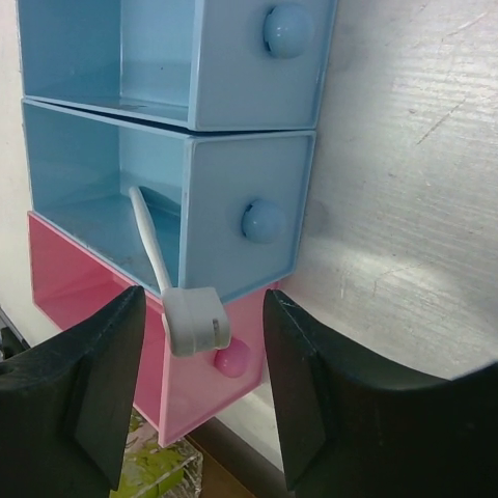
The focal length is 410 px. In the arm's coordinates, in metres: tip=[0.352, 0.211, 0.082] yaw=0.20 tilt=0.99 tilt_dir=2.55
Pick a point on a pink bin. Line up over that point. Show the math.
Pink bin: pixel (182, 391)
Spot straight below the gripper: (202, 299)
Offset right in the image: about -0.030 m
Offset up in the image: about -0.058 m
Image right, in the arm's axes = (cos(yaw), sin(yaw)) = (cos(0.20), sin(0.20)) = (0.980, 0.199)
Image up, in the arm's axes = (-sin(yaw), cos(yaw)) = (-0.199, 0.980)
Move = offset right * image right + offset up * image up = -0.030 * (0.980, 0.199) + (-0.058) * (-0.199, 0.980) = (-0.018, -0.063) m
Target = tip + move = (0.352, 0.211) + (-0.018, -0.063) = (0.334, 0.148) m
Length of the move = sqrt((-0.018)^2 + (-0.063)^2) = 0.066 m
Lined up before moving (within 0.02 m)? 0.066 >= 0.02, so no
